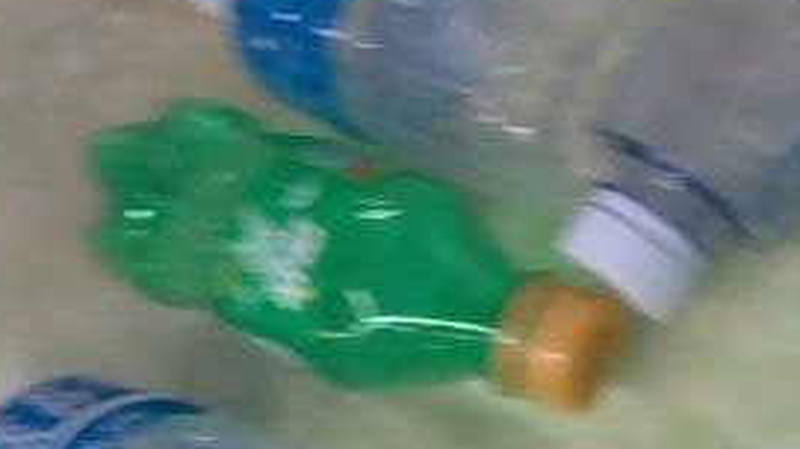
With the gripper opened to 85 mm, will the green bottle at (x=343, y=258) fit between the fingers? Yes.
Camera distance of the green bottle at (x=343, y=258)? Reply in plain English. Depth: 282 mm.
